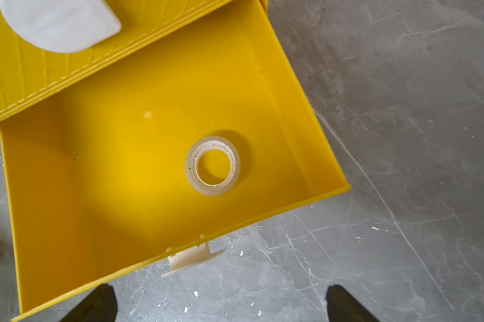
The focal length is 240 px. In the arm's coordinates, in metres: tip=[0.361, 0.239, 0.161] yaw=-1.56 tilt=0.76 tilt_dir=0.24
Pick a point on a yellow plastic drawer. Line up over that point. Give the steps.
Yellow plastic drawer: at (106, 202)
Going straight down, the gripper lands at: (247, 259)
Gap right in the picture ~ -0.108 m
Gap up in the picture ~ 0.044 m
Picture right, in the arm's axes = (cos(yaw), sin(yaw)) = (cos(-1.56), sin(-1.56)) = (0.011, -1.000)
Picture up, in the arm's axes = (-sin(yaw), cos(yaw)) = (1.000, 0.011)
Move = gap right * picture right + gap up * picture up = -0.108 * (0.011, -1.000) + 0.044 * (1.000, 0.011) = (0.043, 0.108) m
Target = tip + move = (0.361, 0.239) + (0.043, 0.108) = (0.404, 0.347) m
Distance to move = sqrt(0.043**2 + 0.108**2) = 0.116 m
Already lined up (within 0.02 m)? 0.116 >= 0.02, so no
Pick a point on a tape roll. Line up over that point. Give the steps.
Tape roll: at (209, 143)
Going straight down, the gripper lands at: (247, 259)
Gap right in the picture ~ -0.019 m
Gap up in the picture ~ 0.083 m
Picture right, in the arm's axes = (cos(yaw), sin(yaw)) = (cos(-1.56), sin(-1.56)) = (0.011, -1.000)
Picture up, in the arm's axes = (-sin(yaw), cos(yaw)) = (1.000, 0.011)
Move = gap right * picture right + gap up * picture up = -0.019 * (0.011, -1.000) + 0.083 * (1.000, 0.011) = (0.083, 0.020) m
Target = tip + move = (0.361, 0.239) + (0.083, 0.020) = (0.444, 0.259) m
Distance to move = sqrt(0.083**2 + 0.020**2) = 0.085 m
Already lined up (within 0.02 m)? 0.085 >= 0.02, so no
